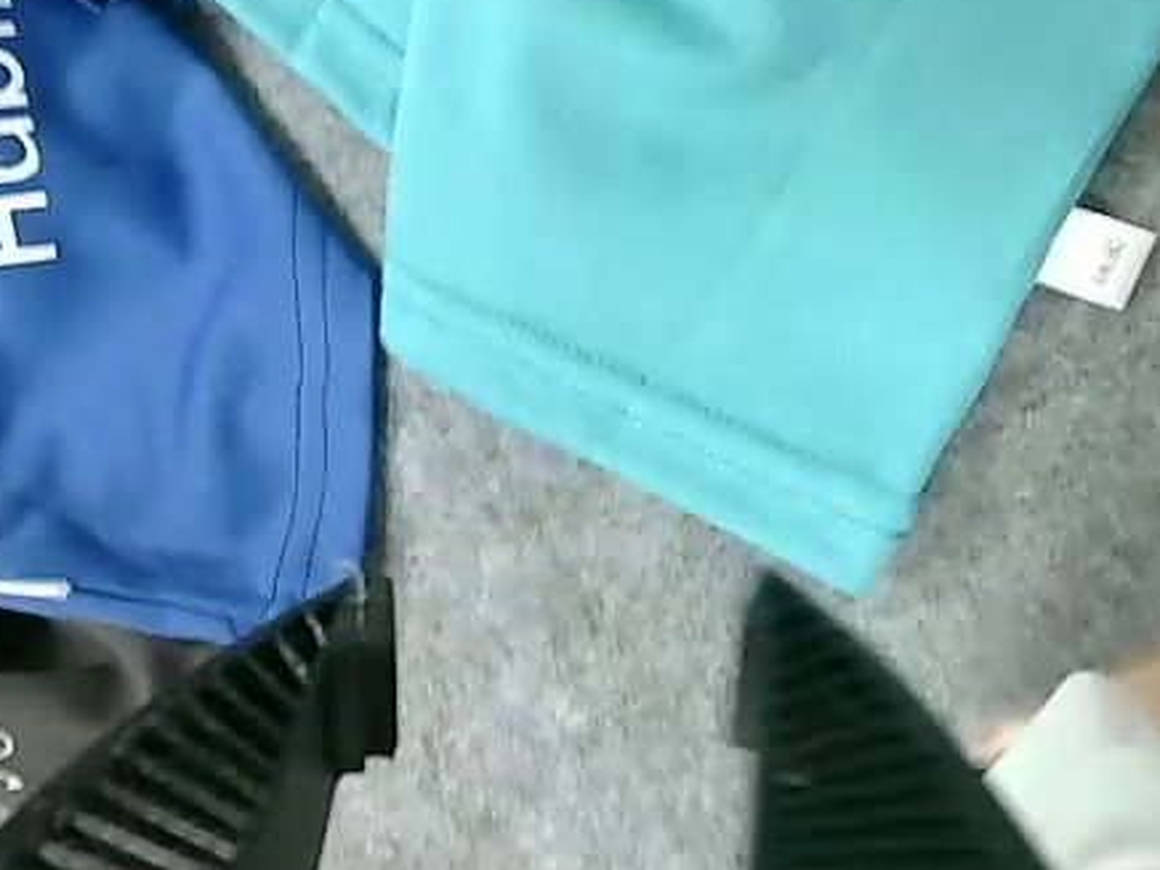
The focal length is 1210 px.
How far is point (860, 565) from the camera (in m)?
0.226
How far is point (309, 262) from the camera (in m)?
0.260
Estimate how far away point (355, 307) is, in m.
0.258
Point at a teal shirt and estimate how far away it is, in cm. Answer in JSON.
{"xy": [743, 22], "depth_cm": 21.9}
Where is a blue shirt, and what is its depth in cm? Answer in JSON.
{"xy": [9, 331], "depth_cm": 27.5}
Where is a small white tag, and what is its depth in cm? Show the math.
Location: (1097, 256)
Edge pixels: (1082, 300), (1109, 219)
Size in the image = sqrt((1109 - 1082)^2 + (300 - 219)^2) = 85 px
Actual size ≈ 1.4 cm
Distance from the camera = focal length * actual size / size in the image = 1210 * 1.4 / 85 = 19.9 cm
